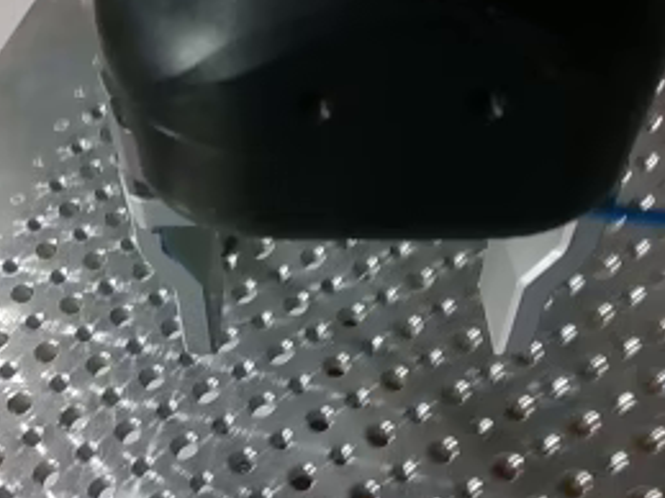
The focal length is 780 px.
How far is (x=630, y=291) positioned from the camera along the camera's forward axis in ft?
0.90

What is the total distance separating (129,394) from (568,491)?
5.67 inches

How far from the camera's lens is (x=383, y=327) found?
27.0cm

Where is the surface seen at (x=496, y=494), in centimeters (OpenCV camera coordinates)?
(5.0, 7.4, 23.7)

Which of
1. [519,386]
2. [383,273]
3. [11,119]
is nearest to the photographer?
[519,386]

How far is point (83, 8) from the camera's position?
37.5cm

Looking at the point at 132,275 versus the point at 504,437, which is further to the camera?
the point at 132,275

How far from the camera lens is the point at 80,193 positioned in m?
0.31

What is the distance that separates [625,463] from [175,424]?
14.1cm

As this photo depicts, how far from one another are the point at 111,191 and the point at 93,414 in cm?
9.5

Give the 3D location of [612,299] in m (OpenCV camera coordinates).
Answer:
(0.095, 0.017, 0.271)

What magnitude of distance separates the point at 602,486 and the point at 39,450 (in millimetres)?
178

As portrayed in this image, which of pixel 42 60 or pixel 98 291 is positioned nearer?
pixel 98 291

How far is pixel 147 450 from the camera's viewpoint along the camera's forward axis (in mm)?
249

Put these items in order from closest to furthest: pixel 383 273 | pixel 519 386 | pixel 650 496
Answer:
pixel 650 496 → pixel 519 386 → pixel 383 273

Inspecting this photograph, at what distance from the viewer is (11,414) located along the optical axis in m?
0.26

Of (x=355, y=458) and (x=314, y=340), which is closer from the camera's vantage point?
(x=355, y=458)

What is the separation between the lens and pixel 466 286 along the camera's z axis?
0.28 metres

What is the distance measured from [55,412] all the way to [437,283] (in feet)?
0.46

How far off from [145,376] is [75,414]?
26 mm

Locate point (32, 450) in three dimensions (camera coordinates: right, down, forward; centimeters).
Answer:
(-9.9, 6.6, 25.1)

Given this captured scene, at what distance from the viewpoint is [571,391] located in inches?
9.98

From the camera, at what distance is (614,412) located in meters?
0.25
